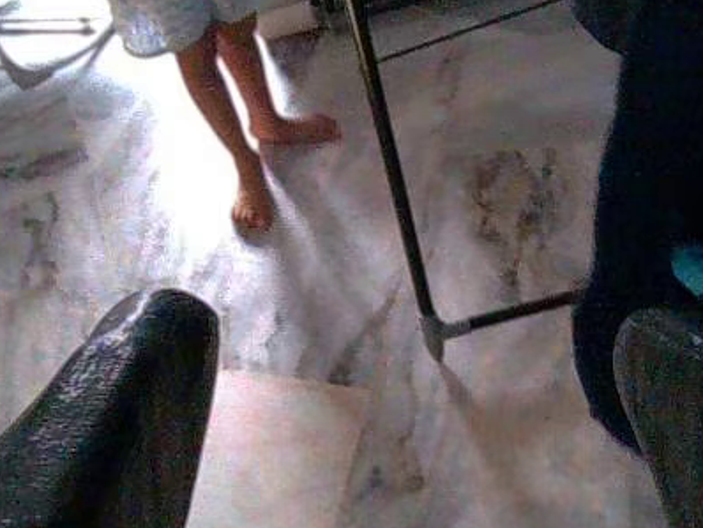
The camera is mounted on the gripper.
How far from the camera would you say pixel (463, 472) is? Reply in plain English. Close to 795 mm.
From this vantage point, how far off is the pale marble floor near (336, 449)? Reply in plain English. It's 841 mm away.
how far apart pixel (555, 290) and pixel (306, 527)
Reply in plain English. My estimate is 432 mm.
